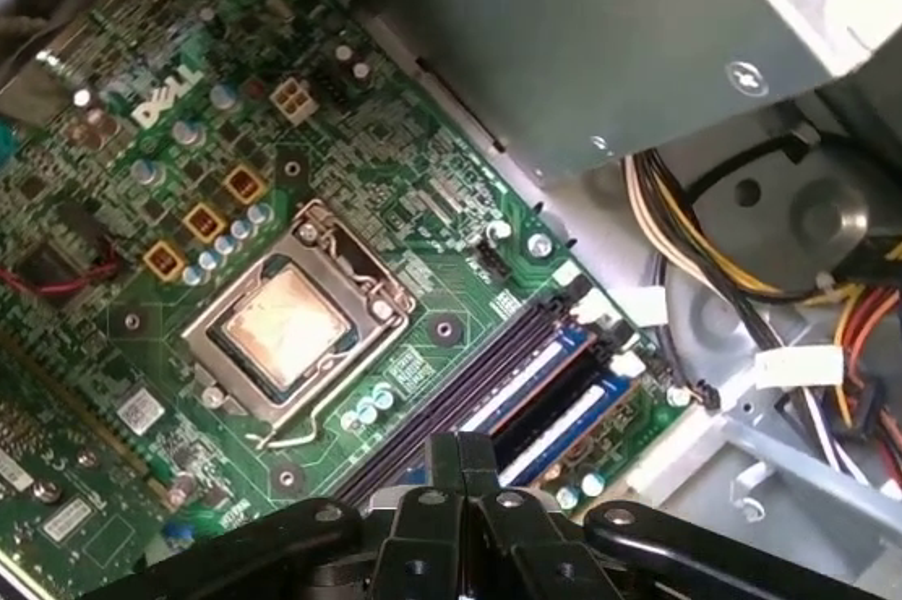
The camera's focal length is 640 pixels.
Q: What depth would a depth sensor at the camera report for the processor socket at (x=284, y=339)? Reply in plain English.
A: Relative to the camera, the processor socket at (x=284, y=339) sits at a depth of 21 cm.
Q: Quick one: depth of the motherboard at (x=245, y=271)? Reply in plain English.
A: The distance between the lens and the motherboard at (x=245, y=271) is 21 cm.
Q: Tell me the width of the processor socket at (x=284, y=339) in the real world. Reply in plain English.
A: Measured across, the processor socket at (x=284, y=339) comes to 7 cm.
